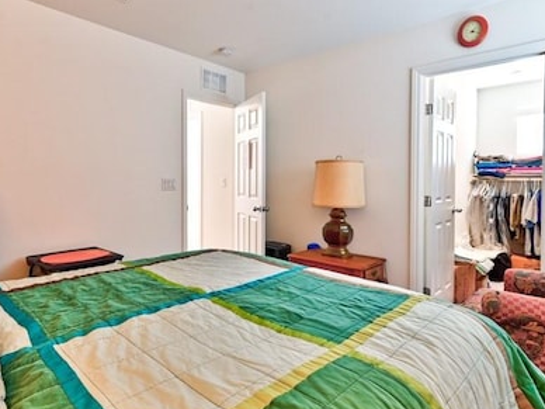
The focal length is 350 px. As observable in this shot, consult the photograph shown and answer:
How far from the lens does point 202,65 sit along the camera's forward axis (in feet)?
11.6

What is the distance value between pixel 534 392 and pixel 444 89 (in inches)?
107

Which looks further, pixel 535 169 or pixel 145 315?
pixel 535 169

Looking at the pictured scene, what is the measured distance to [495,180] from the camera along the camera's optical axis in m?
4.91

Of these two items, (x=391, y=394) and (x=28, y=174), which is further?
(x=28, y=174)

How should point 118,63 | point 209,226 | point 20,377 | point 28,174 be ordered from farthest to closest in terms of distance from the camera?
point 209,226, point 118,63, point 28,174, point 20,377

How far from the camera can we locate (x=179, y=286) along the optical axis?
1.50 m

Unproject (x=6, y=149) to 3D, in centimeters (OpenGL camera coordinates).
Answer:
(-187, 38, -213)

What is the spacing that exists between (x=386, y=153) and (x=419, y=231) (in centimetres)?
71

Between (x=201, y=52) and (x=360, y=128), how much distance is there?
1702mm

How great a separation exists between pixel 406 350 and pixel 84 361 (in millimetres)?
853

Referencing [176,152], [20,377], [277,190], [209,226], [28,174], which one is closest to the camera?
[20,377]

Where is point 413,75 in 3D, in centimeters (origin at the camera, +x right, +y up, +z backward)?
(113, 109, -309)

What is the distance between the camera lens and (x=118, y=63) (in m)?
2.76

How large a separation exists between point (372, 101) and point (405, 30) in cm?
62

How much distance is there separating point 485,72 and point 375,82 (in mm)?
1873

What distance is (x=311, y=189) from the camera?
12.3 feet

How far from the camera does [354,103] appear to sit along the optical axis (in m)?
3.40

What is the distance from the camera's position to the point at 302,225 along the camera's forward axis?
384 centimetres

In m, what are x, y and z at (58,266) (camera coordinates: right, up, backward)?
(-1.43, -0.41, -2.11)

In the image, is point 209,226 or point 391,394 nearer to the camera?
point 391,394

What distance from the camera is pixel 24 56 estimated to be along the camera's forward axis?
2172mm

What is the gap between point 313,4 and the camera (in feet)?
8.41
